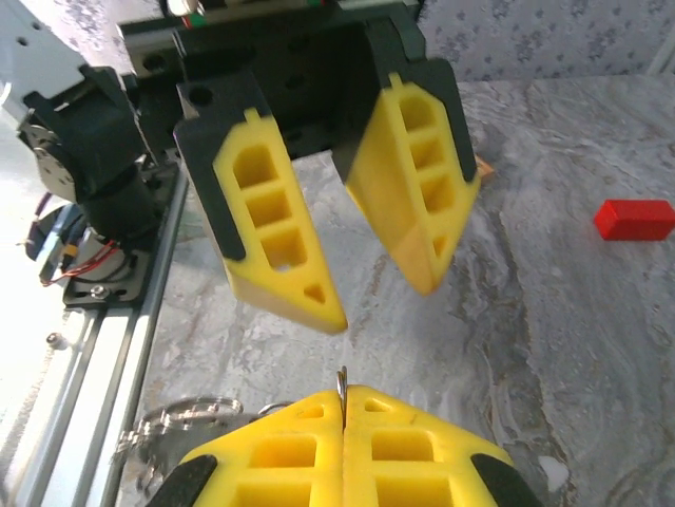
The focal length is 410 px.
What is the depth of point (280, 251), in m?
0.117
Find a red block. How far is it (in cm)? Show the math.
Pixel: (622, 219)
Endpoints: (634, 200), (634, 240)
Apparent size = 240 - 200 = 40 px
Physical size ≈ 3.9 cm
Depth = focal length · physical size / apparent size = 410 · 3.9 / 40 = 40.0 cm
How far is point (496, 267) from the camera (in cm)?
38.8
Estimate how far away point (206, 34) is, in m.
0.112
